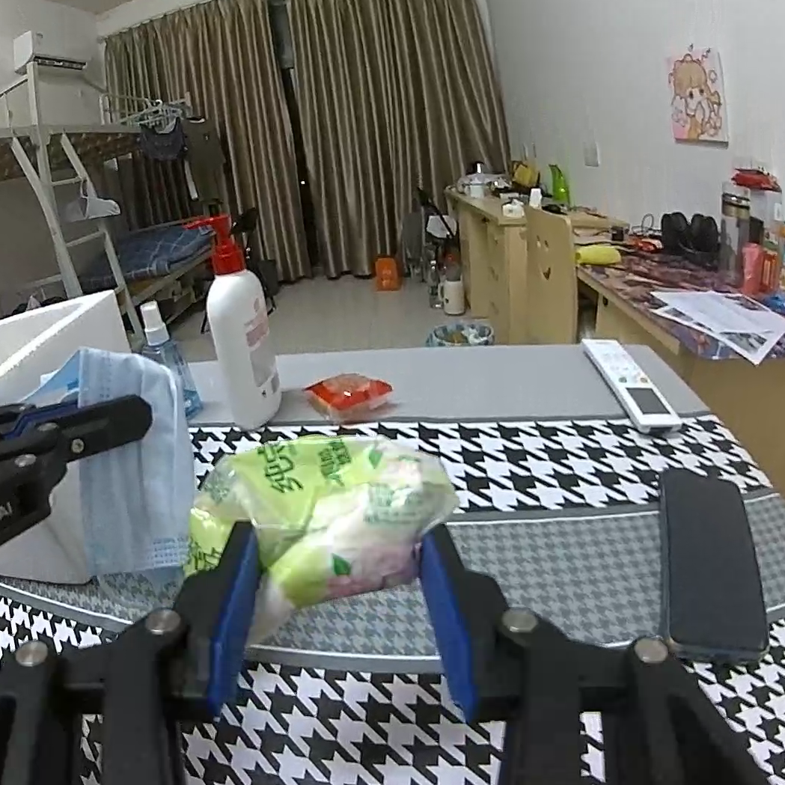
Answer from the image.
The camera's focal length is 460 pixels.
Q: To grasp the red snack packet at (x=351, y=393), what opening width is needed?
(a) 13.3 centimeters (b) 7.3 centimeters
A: b
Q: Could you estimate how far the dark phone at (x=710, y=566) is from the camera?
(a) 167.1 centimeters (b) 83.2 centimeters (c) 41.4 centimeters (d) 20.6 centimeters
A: d
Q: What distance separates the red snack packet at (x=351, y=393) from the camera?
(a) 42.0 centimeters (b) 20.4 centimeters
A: a
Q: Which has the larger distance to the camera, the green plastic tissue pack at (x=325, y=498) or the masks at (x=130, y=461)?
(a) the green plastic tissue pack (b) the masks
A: b
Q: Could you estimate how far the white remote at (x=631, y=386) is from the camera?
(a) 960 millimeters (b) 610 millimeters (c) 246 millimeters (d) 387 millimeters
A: d
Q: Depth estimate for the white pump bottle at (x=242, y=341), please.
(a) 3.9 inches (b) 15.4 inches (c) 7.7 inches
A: b
